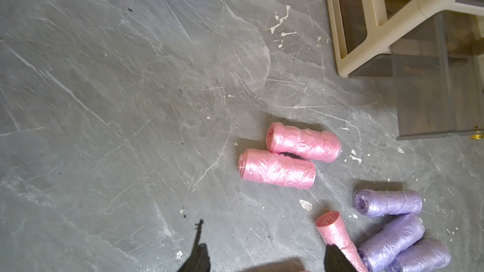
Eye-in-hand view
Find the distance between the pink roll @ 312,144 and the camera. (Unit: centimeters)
Depth: 26.7 centimeters.
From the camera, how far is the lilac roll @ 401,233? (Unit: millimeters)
292 millimeters from the camera.
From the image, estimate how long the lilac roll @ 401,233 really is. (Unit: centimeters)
Approximately 10.8 centimeters.
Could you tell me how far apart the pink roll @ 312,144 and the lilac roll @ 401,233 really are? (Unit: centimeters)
approx 18.5 centimeters
